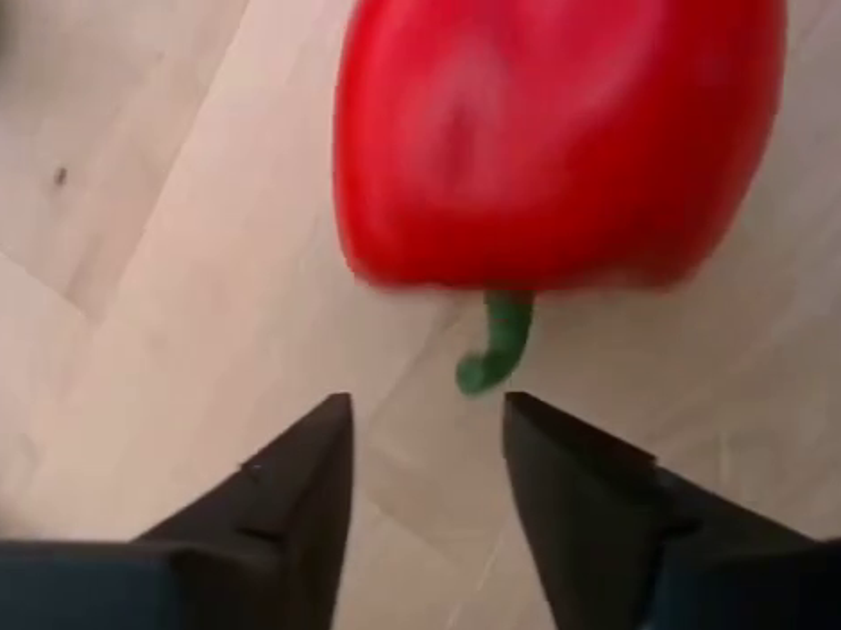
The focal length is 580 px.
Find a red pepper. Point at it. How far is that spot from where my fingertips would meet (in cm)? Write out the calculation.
Where the fingertips would meet: at (427, 429), depth ~ 11.0 cm
Red pepper: at (557, 133), depth ~ 7.7 cm
Forward = object depth - fingertip depth = 7.7 - 11.0 = -3.3 cm
Right of the fingertips ~ 1.5 cm
Down from the fingertips ~ -4.5 cm
Distance = sqrt(forward**2 + right**2 + down**2) = sqrt((-3.3)**2 + 1.5**2 + (-4.5)**2) = 5.8 cm
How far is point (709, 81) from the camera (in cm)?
7.5
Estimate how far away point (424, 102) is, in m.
0.08
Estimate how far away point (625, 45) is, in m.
0.07
